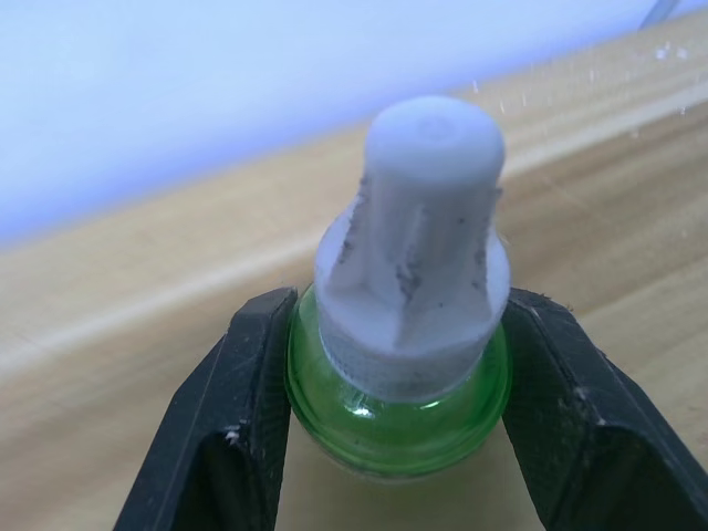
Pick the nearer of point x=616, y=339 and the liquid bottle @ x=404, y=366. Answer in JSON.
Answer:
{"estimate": "liquid bottle @ x=404, y=366"}
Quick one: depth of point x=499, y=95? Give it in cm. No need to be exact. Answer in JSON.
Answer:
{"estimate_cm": 20}
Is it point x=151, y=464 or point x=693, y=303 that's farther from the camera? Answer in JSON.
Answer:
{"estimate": "point x=693, y=303"}
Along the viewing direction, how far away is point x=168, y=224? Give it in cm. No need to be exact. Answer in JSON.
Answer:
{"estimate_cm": 17}
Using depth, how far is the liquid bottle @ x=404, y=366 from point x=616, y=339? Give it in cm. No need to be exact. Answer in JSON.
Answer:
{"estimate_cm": 10}
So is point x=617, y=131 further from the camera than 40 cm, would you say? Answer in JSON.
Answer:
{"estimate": false}
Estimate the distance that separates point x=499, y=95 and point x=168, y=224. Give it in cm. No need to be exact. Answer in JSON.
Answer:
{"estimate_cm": 16}
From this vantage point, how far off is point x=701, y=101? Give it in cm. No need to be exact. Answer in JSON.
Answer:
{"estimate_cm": 19}
